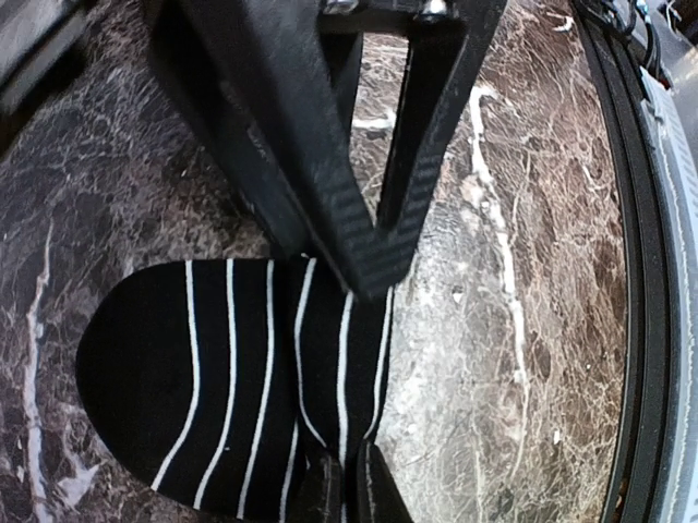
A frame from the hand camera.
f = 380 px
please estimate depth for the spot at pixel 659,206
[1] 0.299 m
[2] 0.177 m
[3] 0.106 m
2
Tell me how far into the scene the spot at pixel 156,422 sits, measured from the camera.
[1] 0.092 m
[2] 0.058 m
1
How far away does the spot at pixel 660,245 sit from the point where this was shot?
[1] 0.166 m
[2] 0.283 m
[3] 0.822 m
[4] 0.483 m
1
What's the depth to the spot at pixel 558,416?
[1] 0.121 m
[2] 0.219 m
1
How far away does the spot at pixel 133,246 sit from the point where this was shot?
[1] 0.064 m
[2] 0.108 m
2
